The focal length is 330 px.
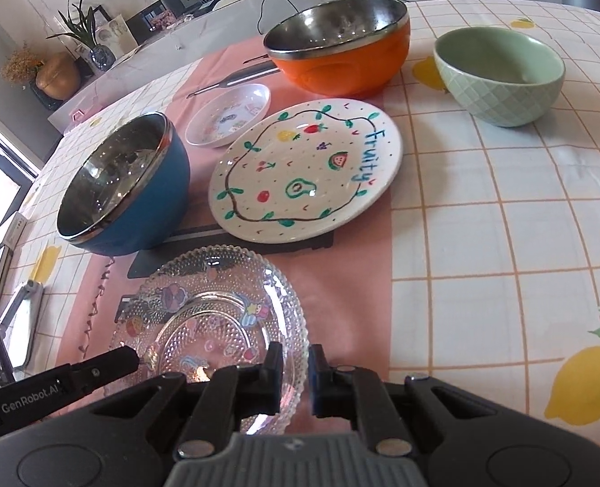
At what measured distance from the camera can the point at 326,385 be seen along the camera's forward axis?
3.53 inches

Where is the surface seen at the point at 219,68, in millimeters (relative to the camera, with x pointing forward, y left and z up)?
(441, 117, 261)

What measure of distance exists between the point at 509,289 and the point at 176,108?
0.437 metres

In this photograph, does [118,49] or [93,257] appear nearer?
[93,257]

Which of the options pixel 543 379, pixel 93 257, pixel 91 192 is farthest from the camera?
pixel 93 257

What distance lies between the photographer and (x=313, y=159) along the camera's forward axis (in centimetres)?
23.8

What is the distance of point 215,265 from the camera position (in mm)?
185

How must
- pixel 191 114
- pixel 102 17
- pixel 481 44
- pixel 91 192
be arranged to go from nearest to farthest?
pixel 481 44, pixel 91 192, pixel 191 114, pixel 102 17

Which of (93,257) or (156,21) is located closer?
(93,257)

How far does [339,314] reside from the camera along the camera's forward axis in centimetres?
17.5

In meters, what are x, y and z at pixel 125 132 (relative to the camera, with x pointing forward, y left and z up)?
(0.264, 0.156, 0.104)

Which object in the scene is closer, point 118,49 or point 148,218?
point 148,218

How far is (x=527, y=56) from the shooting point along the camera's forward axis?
18.6 centimetres

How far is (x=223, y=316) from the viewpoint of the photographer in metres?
0.176

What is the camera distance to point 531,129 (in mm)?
194

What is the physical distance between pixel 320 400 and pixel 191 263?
0.130 m

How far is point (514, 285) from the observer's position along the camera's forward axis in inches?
5.80

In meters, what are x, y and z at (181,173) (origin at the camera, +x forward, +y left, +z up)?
(0.236, 0.087, 0.053)

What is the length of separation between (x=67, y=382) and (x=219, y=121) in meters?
0.291

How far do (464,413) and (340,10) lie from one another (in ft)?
1.100

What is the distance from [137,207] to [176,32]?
1632 millimetres

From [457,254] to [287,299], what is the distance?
94 millimetres

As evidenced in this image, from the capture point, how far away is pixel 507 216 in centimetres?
16.9
